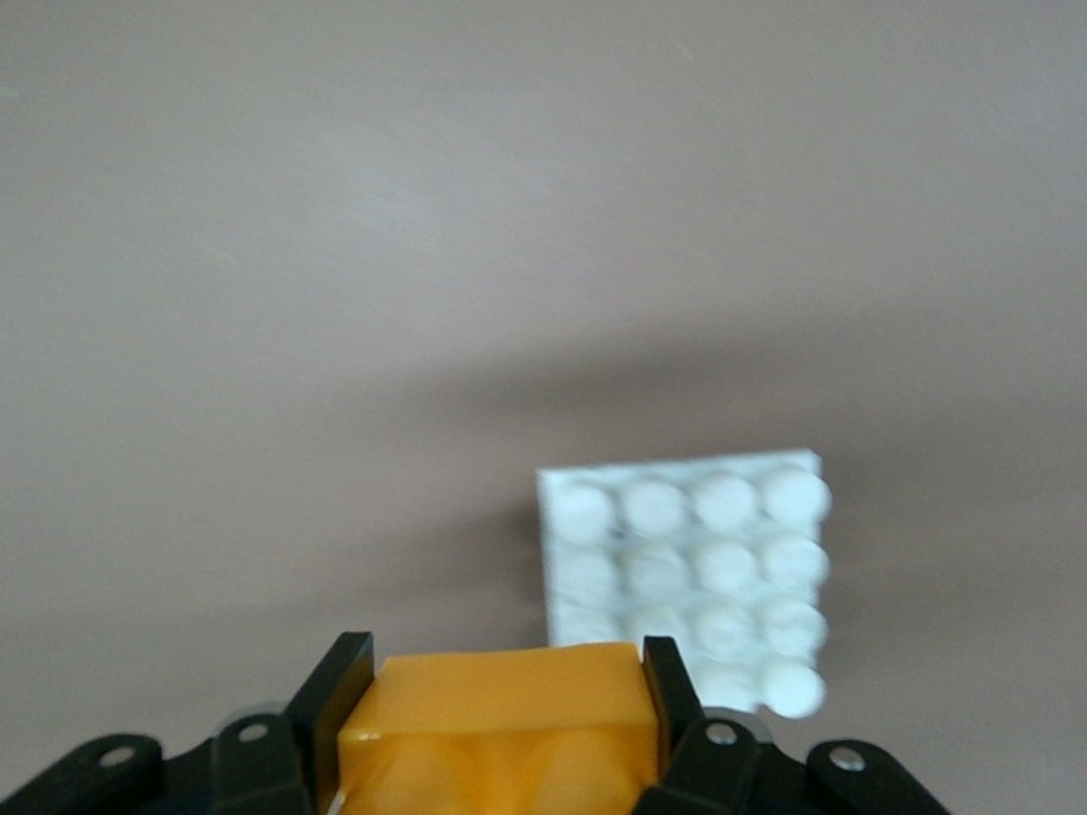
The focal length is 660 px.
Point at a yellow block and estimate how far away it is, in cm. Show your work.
Position in the image: (546, 730)
Endpoints: (342, 729), (656, 729)
Size in the image = 656 - 342 = 314 px
Physical size ≈ 6.1 cm
Distance = focal length * physical size / size in the image = 660 * 6.1 / 314 = 12.8 cm
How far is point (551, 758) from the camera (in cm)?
12.2
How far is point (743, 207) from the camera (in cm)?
28.8
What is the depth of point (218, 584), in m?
0.310
